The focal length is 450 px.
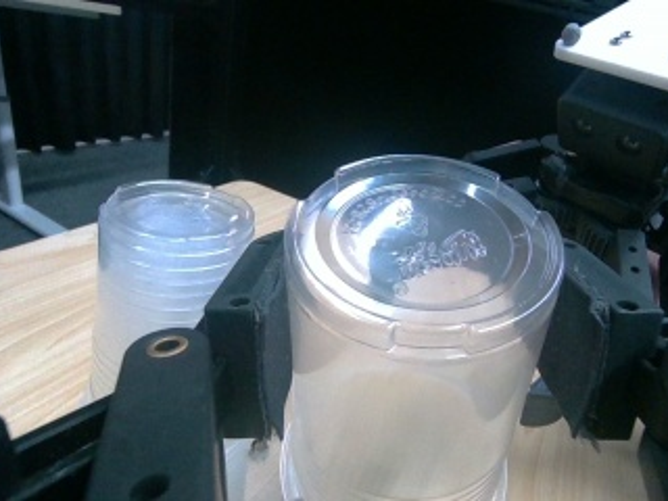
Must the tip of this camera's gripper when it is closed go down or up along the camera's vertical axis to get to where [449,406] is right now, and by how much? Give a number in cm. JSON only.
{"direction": "down", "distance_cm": 2.0}

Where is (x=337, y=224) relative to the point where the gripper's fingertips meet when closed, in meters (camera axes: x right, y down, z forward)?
(-0.018, -0.013, -0.024)

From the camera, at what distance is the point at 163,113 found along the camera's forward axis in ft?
8.441

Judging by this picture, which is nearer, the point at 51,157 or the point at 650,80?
the point at 650,80

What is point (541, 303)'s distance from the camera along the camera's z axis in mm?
74

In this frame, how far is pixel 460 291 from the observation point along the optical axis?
7.6cm

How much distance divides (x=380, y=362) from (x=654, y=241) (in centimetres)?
16.2

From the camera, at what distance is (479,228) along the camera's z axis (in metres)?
0.087

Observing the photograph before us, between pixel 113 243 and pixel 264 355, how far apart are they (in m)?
0.093

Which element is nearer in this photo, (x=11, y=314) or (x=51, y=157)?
(x=11, y=314)

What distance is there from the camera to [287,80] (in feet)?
4.209

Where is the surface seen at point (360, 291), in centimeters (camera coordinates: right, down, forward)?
(0.5, 0.7, 7.6)

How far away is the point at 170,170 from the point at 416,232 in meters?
1.728

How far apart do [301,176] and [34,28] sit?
4.477ft

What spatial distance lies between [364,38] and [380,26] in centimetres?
5.3

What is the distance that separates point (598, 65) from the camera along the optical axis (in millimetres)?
149

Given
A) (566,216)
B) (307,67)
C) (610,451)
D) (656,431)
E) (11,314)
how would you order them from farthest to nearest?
(307,67), (11,314), (610,451), (566,216), (656,431)

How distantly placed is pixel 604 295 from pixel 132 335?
5.61 inches

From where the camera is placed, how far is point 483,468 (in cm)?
9.0

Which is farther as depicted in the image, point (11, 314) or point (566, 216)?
point (11, 314)

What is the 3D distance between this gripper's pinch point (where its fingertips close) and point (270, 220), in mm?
501

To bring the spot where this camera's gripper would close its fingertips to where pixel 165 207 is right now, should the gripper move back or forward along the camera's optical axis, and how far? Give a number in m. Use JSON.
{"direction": "forward", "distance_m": 0.048}

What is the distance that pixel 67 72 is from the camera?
2.049 m

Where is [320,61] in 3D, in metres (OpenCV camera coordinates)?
(-0.034, -0.500, 1.205)

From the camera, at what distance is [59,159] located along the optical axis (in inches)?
83.99

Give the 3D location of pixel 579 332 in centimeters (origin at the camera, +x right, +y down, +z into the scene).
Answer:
(4.4, 1.5, 7.8)

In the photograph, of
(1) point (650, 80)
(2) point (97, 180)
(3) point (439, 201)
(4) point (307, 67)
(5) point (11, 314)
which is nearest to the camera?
(3) point (439, 201)
